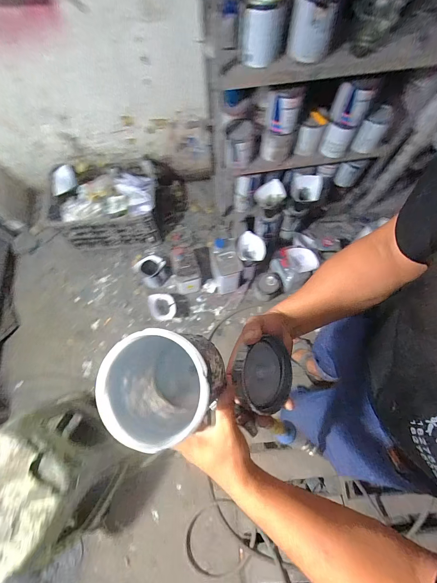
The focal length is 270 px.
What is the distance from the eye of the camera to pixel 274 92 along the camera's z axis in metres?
0.803

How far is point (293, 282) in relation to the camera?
1.320 m

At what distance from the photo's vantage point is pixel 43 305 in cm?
145.6

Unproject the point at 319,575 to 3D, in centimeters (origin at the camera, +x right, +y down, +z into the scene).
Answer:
(10.0, 28.1, 27.1)

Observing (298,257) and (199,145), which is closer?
(298,257)

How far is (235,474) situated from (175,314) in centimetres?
104.3

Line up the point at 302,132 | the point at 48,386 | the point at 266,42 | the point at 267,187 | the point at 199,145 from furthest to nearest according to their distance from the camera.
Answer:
the point at 199,145, the point at 48,386, the point at 267,187, the point at 302,132, the point at 266,42

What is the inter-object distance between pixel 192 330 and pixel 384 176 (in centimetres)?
111.8

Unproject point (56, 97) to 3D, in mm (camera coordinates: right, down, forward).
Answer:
(-662, -795, 1122)

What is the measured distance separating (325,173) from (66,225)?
3.931 ft

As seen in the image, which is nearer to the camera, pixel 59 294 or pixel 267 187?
pixel 267 187

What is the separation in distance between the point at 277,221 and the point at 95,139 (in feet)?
3.113

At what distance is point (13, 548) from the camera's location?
2.201 ft

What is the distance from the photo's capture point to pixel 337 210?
1510mm

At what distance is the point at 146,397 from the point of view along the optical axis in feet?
0.960

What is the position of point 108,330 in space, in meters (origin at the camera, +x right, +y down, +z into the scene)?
(-0.549, 0.193, 1.370)

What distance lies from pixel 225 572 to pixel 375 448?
3.303ft

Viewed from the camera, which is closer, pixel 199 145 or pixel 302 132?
pixel 302 132

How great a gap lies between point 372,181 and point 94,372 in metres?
1.570

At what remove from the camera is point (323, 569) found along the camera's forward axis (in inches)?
10.61

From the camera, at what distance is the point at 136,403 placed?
26.6cm

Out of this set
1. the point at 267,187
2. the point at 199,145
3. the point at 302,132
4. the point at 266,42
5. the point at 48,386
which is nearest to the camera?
the point at 266,42

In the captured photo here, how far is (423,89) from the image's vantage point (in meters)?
0.954
